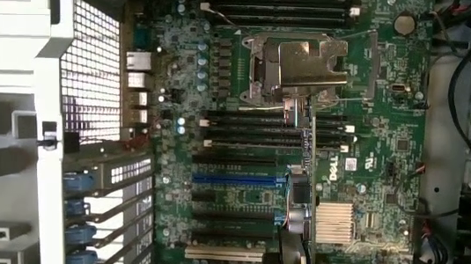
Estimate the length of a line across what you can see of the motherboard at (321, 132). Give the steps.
Actual size ≈ 28.7 cm
Edges: (151, 129), (424, 134)
Size in the image = √((424 − 151)² + (134 − 129)²) = 273 px
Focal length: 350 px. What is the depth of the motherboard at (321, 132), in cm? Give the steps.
Distance = focal length × actual size ÷ size in the image = 350 × 28.7 ÷ 273 = 36.8 cm
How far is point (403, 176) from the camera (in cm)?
36.4
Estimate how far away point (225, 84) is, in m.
0.357
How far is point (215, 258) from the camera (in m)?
0.373
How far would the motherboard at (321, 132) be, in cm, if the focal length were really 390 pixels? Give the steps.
Distance = focal length × actual size ÷ size in the image = 390 × 28.7 ÷ 273 = 41.0 cm
